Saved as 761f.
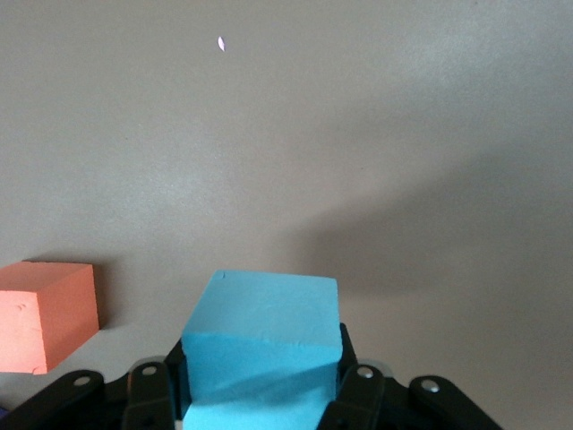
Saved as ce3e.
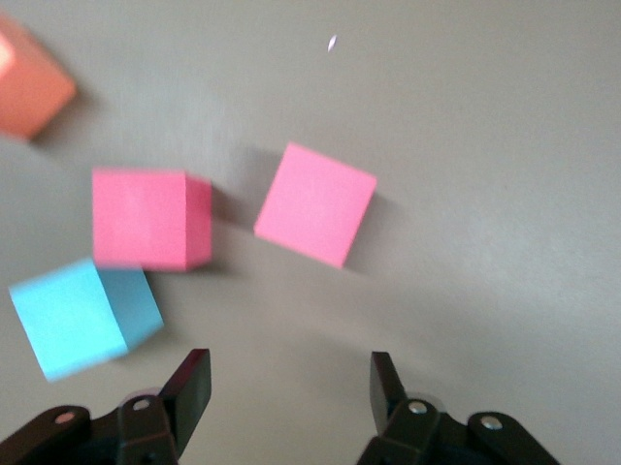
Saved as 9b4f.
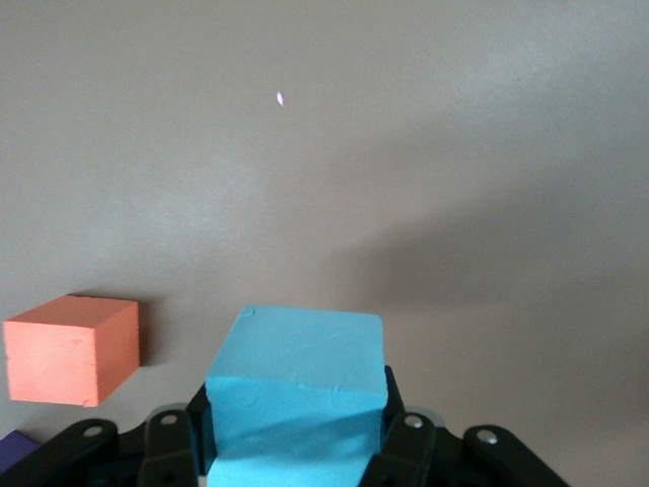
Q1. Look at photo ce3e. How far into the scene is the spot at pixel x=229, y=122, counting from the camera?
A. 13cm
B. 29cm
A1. B.

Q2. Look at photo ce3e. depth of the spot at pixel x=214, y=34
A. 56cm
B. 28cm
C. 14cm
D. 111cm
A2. B.

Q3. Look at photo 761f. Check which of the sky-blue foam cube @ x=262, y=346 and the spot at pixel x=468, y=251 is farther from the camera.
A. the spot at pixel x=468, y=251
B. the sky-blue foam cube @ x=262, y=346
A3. A.

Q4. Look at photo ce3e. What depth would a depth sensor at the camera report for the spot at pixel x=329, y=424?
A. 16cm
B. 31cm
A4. B.

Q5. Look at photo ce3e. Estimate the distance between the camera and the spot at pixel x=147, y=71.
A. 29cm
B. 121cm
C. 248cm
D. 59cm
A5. A.

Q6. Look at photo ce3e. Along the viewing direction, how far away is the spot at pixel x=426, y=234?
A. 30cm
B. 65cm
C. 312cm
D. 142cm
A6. A.

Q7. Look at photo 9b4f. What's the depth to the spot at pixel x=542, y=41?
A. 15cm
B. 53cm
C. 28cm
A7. C.

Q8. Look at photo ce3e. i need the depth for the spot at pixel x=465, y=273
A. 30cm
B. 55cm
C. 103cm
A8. A.

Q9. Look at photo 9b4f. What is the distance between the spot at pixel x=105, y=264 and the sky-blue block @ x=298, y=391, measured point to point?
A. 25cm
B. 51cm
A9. A.

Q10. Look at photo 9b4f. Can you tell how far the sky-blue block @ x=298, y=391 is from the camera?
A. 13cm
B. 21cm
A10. A.

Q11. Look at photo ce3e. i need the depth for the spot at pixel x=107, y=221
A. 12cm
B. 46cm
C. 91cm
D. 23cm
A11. D.

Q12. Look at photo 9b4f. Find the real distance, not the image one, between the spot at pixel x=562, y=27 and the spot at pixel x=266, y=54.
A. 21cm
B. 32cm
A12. A.

